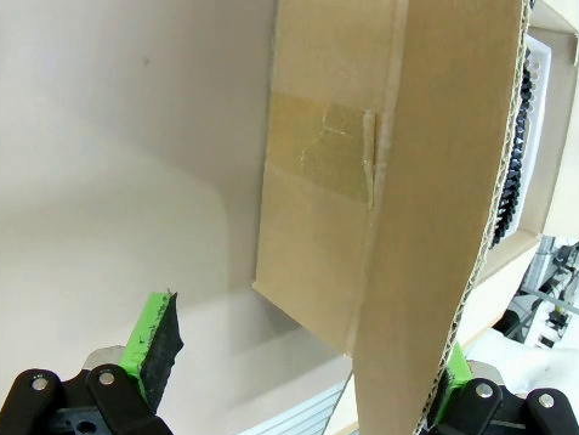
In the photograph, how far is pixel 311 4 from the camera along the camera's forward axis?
0.771ft

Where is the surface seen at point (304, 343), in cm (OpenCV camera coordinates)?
(1.4, 12.1, 41.1)

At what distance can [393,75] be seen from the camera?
0.198m

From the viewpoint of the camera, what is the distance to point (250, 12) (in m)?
0.254

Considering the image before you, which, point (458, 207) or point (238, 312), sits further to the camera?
point (238, 312)

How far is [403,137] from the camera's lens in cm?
19.3

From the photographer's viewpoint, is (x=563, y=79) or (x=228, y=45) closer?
(x=228, y=45)

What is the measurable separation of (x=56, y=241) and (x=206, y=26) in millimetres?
152

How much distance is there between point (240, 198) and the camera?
302 millimetres

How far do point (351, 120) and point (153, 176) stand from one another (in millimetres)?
120

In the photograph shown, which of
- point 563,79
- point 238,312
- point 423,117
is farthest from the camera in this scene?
point 563,79

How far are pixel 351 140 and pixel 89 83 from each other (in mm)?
143

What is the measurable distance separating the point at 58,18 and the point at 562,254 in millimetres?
2006

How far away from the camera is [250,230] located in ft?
1.042

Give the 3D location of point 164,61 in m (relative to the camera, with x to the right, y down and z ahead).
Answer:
(-0.070, -0.088, 0.231)

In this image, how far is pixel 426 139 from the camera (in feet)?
0.527

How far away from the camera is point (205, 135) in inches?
10.50

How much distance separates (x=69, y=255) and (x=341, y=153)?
0.167 metres

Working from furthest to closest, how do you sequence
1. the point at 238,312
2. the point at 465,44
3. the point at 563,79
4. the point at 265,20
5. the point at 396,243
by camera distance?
the point at 563,79 → the point at 238,312 → the point at 265,20 → the point at 396,243 → the point at 465,44

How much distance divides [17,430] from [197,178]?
21.3 centimetres

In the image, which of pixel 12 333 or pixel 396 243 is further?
pixel 12 333

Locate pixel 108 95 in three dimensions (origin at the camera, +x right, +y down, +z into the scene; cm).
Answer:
(-9.7, -6.5, 21.7)

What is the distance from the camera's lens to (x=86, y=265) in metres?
0.243
